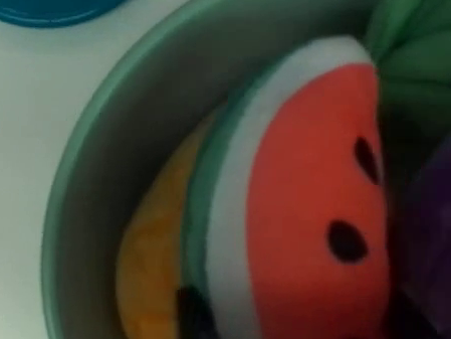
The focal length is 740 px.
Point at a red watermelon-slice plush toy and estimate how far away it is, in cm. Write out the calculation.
Position in the image: (283, 212)
Edges: (202, 292), (389, 265)
Apparent size = √((389 − 202)² + (292 − 265)²) = 189 px
Actual size ≈ 3.9 cm
Depth = focal length × actual size ÷ apparent size = 740 × 3.9 ÷ 189 = 15.3 cm
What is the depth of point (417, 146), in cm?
18.1
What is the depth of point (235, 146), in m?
0.151
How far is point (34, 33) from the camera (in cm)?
27.3
